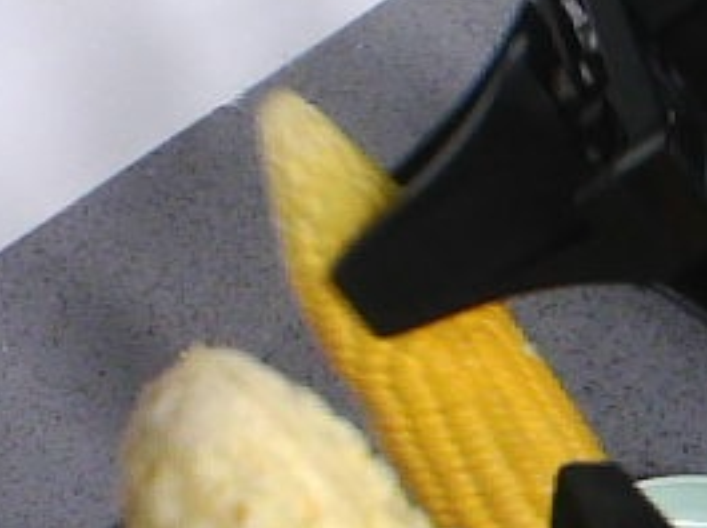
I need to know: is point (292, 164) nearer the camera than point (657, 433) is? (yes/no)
yes
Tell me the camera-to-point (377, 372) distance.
29.4 cm
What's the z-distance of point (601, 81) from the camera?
26.4 cm
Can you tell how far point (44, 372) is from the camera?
62.4 cm
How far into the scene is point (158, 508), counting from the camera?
9.2 cm
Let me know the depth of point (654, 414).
61.7 cm
